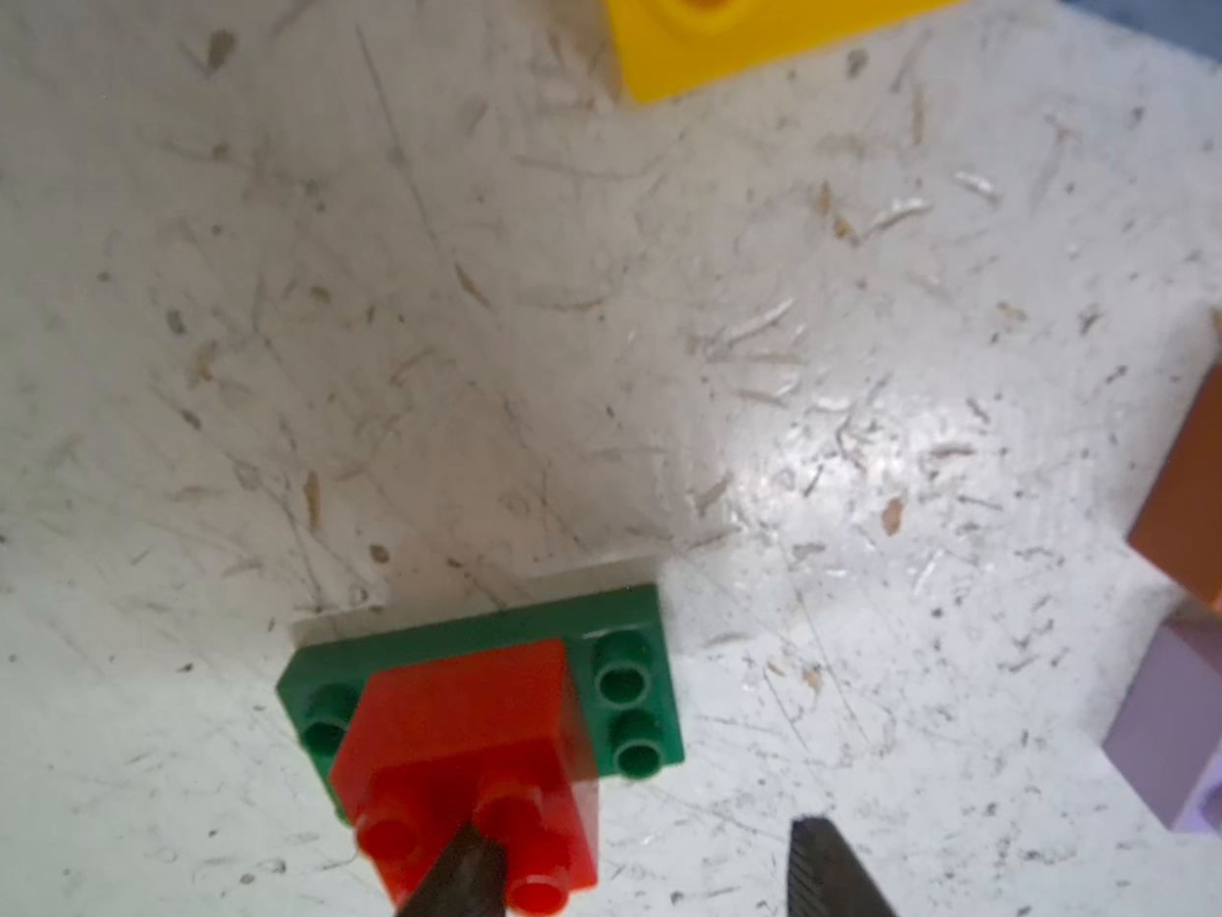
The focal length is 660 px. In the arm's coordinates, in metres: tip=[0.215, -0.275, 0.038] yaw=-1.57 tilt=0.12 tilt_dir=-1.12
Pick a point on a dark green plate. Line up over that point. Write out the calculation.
Dark green plate: at (622, 698)
Spot straight below the gripper: (637, 756)
Offset right in the image ≈ -0.003 m
Offset up in the image ≈ 0.012 m
Image right, in the arm's axes = (cos(yaw), sin(yaw)) = (cos(-1.57), sin(-1.57)) = (0.001, -1.000)
Image up, in the arm's axes = (-sin(yaw), cos(yaw)) = (1.000, 0.001)
Move = offset right · image right + offset up · image up = -0.003 · (0.001, -1.000) + 0.012 · (1.000, 0.001) = (0.012, 0.003) m
New position = tip + move = (0.215, -0.275) + (0.012, 0.003) = (0.227, -0.272) m
Distance to move = √(0.012² + 0.003²) = 0.012 m
Lined up before the move (within 0.02 m)? 0.012 < 0.02, so yes
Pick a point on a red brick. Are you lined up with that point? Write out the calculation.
Red brick: at (469, 761)
Spot straight below the gripper: (637, 756)
Offset right in the image ≈ -0.024 m
Offset up in the image ≈ 0.018 m
Image right, in the arm's axes = (cos(yaw), sin(yaw)) = (cos(-1.57), sin(-1.57)) = (0.001, -1.000)
Image up, in the arm's axes = (-sin(yaw), cos(yaw)) = (1.000, 0.001)
Move = offset right · image right + offset up · image up = -0.024 · (0.001, -1.000) + 0.018 · (1.000, 0.001) = (0.018, 0.024) m
New position = tip + move = (0.215, -0.275) + (0.018, 0.024) = (0.233, -0.251) m
Distance to move = √(0.018² + 0.024²) = 0.030 m
Lined up (within 0.02 m)? 0.030 ≥ 0.02, so no
